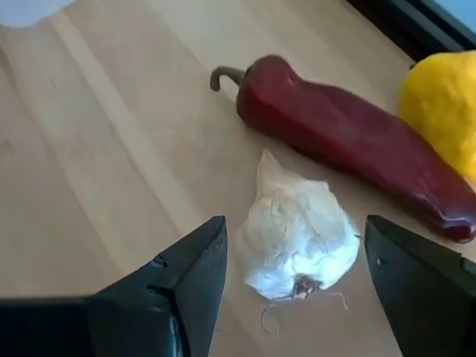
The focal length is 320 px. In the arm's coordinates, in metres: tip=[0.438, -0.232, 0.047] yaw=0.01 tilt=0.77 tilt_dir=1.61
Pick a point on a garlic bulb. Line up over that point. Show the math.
Garlic bulb: pixel (297, 238)
Where the gripper would land: (294, 232)
Gap right in the image: about 0.001 m
Gap up in the image: about -0.002 m
Image right, in the arm's axes = (cos(yaw), sin(yaw)) = (cos(0.01), sin(0.01)) = (1.000, 0.010)
Image up, in the arm's axes = (-sin(yaw), cos(yaw)) = (-0.010, 1.000)
Move = gap right * image right + gap up * image up = 0.001 * (1.000, 0.010) + (-0.002) * (-0.010, 1.000) = (0.001, -0.002) m
Target = tip + move = (0.438, -0.232) + (0.001, -0.002) = (0.439, -0.234) m
Length of the move = sqrt(0.001^2 + (-0.002)^2) = 0.002 m
Lined up before moving (within 0.02 m)? 0.002 < 0.02, so yes
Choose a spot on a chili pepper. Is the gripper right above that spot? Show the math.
Chili pepper: pixel (354, 139)
Where the gripper would land: (294, 232)
Gap right in the image: about 0.027 m
Gap up in the image: about 0.042 m
Image right, in the arm's axes = (cos(yaw), sin(yaw)) = (cos(0.01), sin(0.01)) = (1.000, 0.010)
Image up, in the arm's axes = (-sin(yaw), cos(yaw)) = (-0.010, 1.000)
Move = gap right * image right + gap up * image up = 0.027 * (1.000, 0.010) + 0.042 * (-0.010, 1.000) = (0.027, 0.042) m
Target = tip + move = (0.438, -0.232) + (0.027, 0.042) = (0.465, -0.190) m
Length of the move = sqrt(0.027^2 + 0.042^2) = 0.050 m
Lined up (within 0.02 m)? 0.050 >= 0.02, so no
